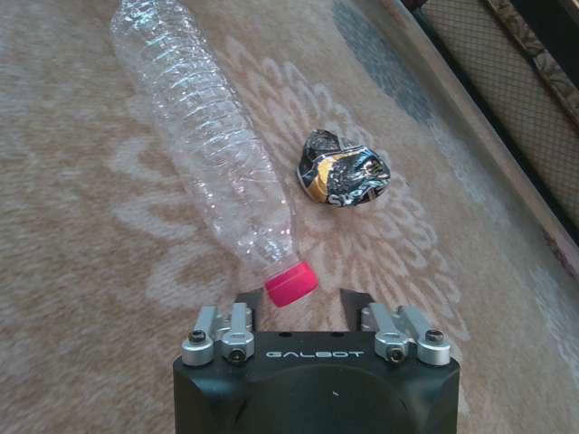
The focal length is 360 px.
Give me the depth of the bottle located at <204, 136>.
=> 8.4 inches
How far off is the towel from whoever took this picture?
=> I can't find the towel in this picture.
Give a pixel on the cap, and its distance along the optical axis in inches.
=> <291, 283>, 8.0 inches
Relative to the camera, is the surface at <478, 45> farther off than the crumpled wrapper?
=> yes
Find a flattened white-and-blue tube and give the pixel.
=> This image doesn't seem to have a flattened white-and-blue tube in it.
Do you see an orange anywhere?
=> no
